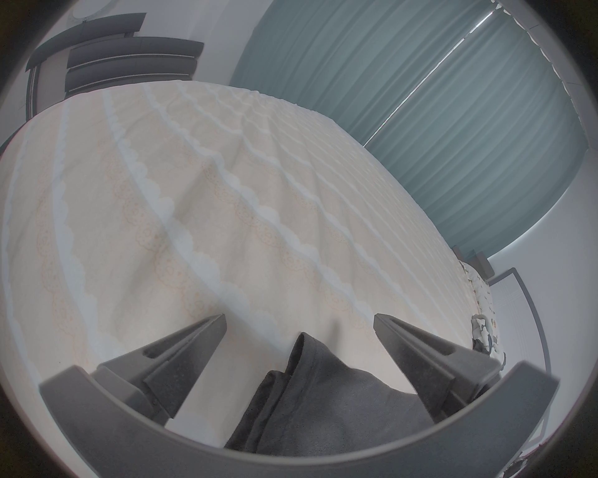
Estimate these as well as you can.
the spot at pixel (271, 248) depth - 13 cm
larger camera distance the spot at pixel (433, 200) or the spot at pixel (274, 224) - The spot at pixel (433, 200)
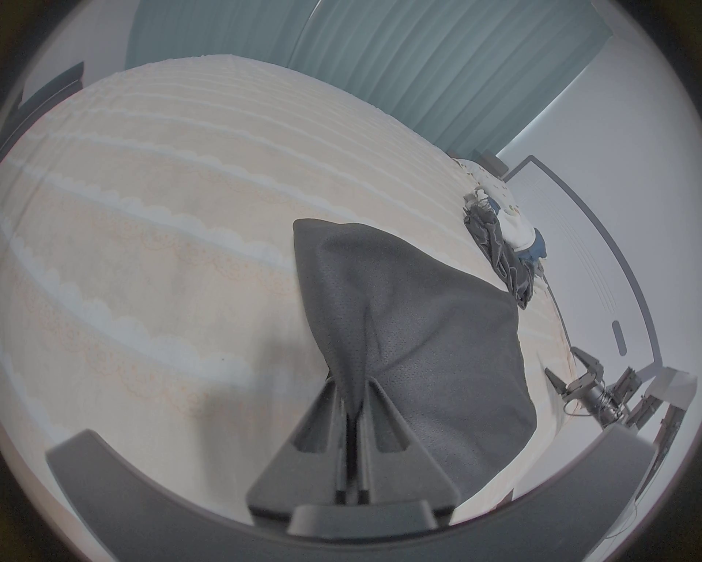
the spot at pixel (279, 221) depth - 14 cm
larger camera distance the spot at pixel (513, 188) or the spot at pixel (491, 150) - The spot at pixel (491, 150)
